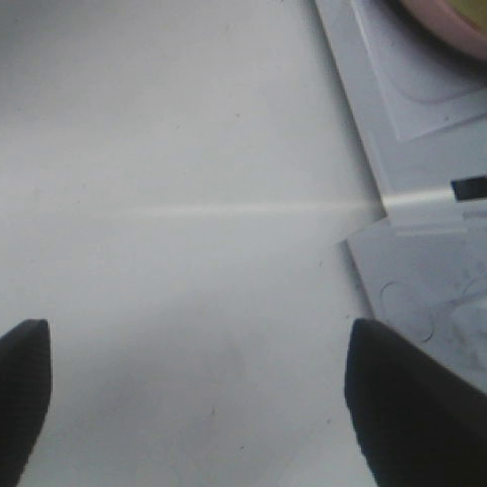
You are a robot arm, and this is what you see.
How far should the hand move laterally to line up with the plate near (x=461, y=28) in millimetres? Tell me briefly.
My estimate is 132 millimetres to the right.

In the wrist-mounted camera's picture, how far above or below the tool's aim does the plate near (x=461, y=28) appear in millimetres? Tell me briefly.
You need 72 millimetres up.

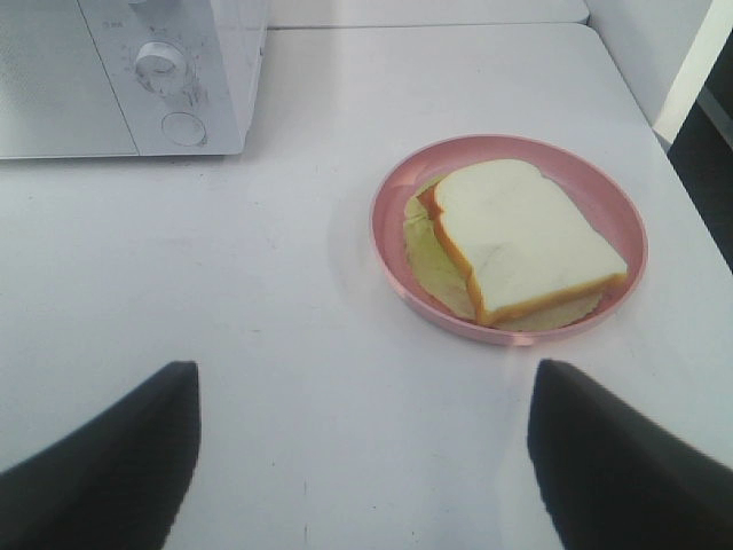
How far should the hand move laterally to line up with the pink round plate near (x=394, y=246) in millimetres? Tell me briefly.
My estimate is 29 millimetres to the right.

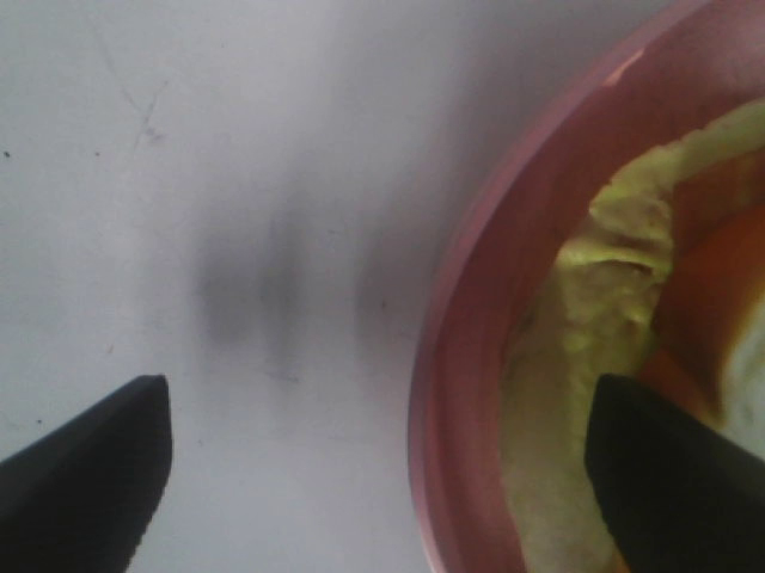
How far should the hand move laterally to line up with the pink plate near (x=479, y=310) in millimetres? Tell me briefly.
My estimate is 24 millimetres to the right.

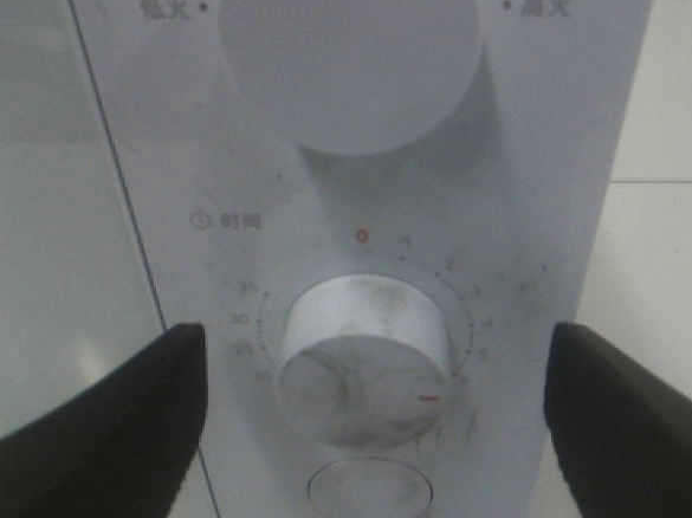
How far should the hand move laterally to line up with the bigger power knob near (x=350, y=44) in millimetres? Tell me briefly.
My estimate is 4 millimetres to the left.

